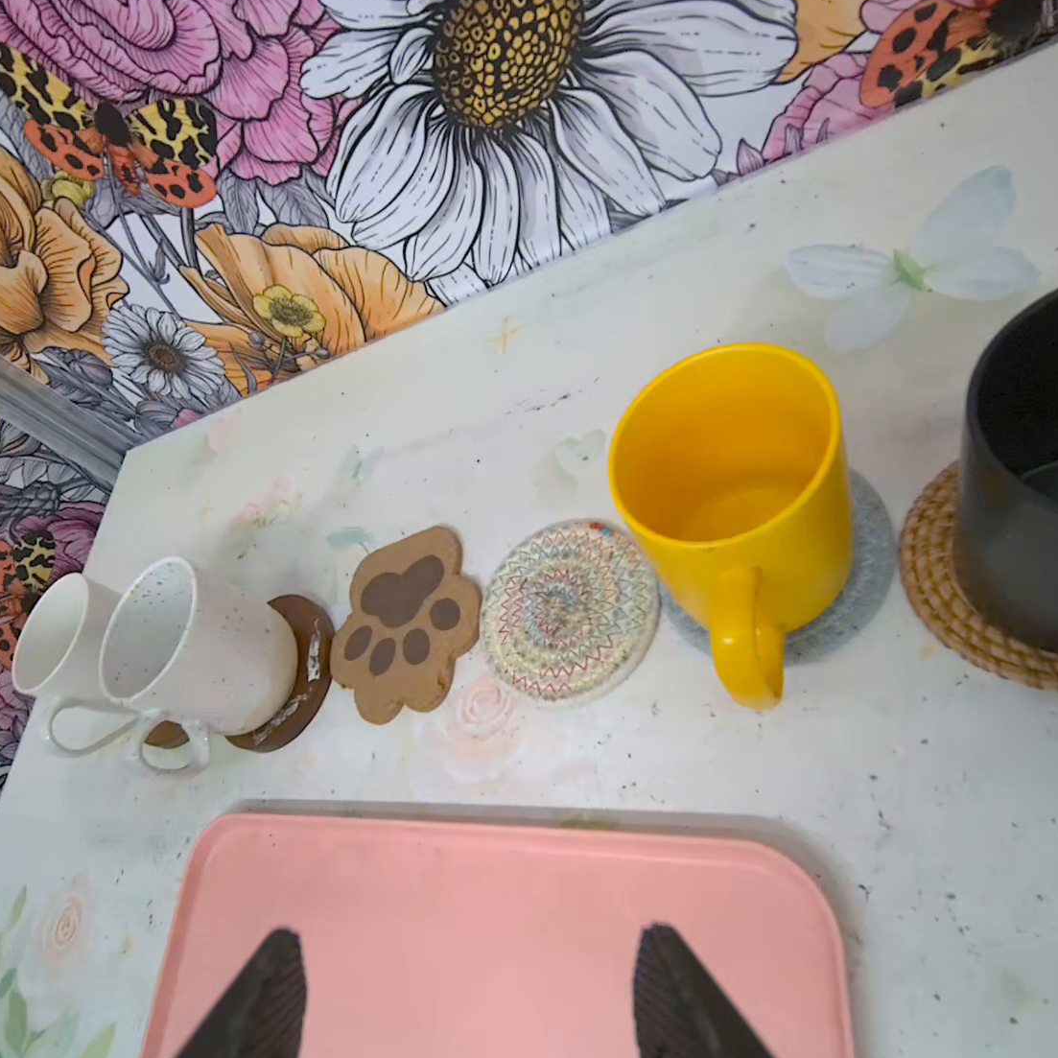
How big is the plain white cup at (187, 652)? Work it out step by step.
Actual size ≈ 11.8 cm
Edges: (136, 580), (244, 732)
Size in the image = sqrt((244 - 136)^2 + (732 - 580)^2) = 186 px
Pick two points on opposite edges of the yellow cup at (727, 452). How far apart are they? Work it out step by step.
Actual size ≈ 11.1 cm
Edges: (675, 366), (823, 610)
Size in the image = sqrt((823 - 675)^2 + (610 - 366)^2) = 285 px
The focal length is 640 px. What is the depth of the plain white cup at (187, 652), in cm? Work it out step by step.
Distance from the camera = focal length * actual size / size in the image = 640 * 11.8 / 186 = 40.6 cm
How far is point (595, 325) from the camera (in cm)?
43.9
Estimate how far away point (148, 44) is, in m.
0.419
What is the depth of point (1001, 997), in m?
0.216
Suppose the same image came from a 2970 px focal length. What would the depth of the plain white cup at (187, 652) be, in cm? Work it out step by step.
Distance from the camera = focal length * actual size / size in the image = 2970 * 11.8 / 186 = 188.4 cm
